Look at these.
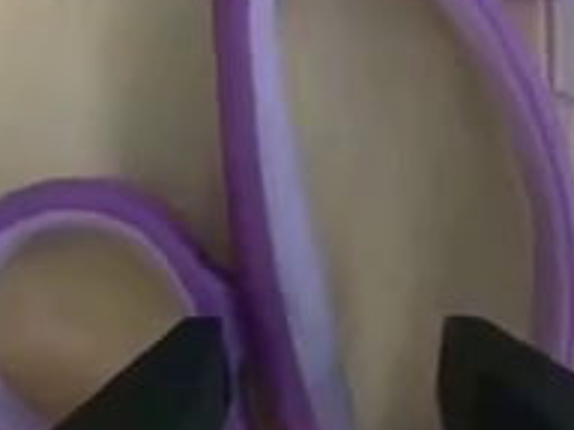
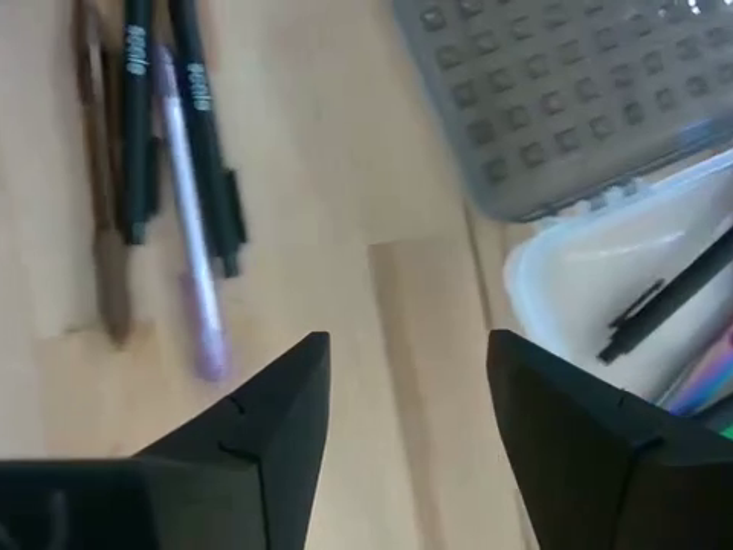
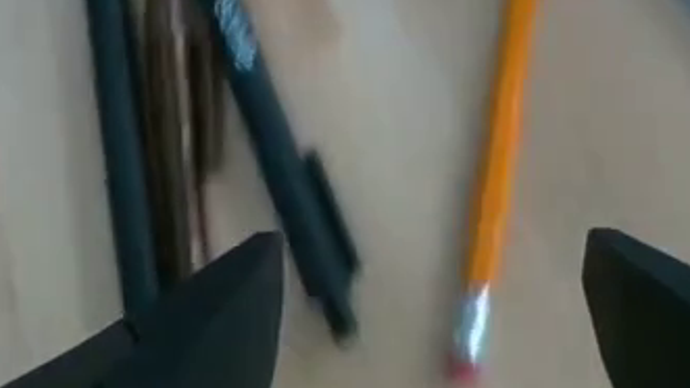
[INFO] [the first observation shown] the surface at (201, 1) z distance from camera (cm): 11.0
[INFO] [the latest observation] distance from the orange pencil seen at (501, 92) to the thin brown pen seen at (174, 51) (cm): 7.9
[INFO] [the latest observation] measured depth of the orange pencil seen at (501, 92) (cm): 15.9
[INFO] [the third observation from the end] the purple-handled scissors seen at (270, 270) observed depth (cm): 10.3
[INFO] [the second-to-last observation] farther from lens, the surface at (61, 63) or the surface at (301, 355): surface at (61, 63)
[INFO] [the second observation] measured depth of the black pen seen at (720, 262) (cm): 20.4
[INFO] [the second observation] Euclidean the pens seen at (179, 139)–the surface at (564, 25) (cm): 16.9
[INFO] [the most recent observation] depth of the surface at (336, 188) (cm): 15.8
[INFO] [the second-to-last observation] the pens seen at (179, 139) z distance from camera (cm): 19.5
